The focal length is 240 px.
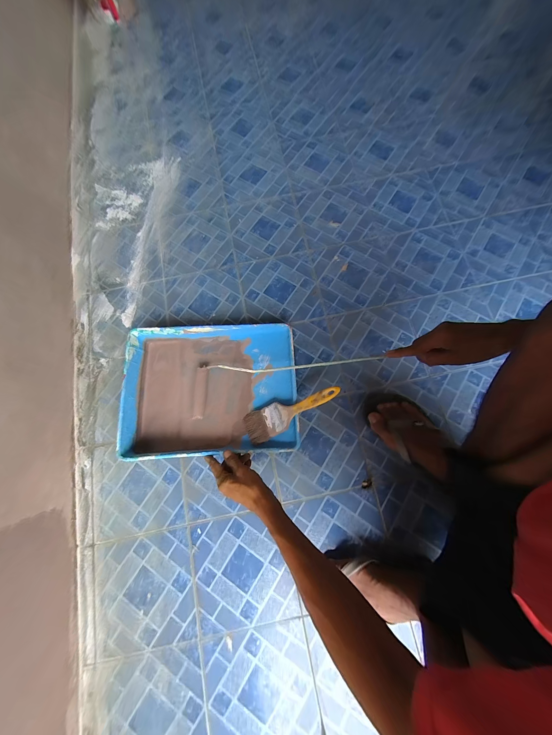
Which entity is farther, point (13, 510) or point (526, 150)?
point (526, 150)

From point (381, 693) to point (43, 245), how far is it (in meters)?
0.967

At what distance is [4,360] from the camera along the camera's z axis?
452mm

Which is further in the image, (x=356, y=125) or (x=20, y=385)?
(x=356, y=125)

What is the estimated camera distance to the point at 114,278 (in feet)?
2.172

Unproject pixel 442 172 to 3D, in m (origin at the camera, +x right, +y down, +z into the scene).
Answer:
(0.516, -0.604, 0.756)

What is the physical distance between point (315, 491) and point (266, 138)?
102.1 centimetres

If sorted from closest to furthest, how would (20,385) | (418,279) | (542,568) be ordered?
(542,568) → (20,385) → (418,279)

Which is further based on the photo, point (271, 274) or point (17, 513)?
point (271, 274)

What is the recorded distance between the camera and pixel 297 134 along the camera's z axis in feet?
2.562

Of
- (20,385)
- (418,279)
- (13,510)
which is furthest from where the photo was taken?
(418,279)

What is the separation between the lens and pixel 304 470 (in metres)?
0.536

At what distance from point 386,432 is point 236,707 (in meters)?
0.577

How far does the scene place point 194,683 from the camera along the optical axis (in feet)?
1.495

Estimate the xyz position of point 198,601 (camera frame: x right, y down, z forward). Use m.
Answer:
(-0.153, 0.465, 0.484)

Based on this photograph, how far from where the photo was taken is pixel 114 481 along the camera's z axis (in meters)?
0.541

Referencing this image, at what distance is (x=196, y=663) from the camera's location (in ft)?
1.516

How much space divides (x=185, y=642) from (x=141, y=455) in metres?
0.369

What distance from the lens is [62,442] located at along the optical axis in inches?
21.09

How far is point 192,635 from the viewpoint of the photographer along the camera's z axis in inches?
18.66

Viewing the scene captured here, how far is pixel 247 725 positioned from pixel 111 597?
0.340m

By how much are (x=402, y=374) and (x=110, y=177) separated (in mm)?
1020

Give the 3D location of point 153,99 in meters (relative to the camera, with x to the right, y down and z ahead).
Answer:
(-0.421, -0.921, 0.835)
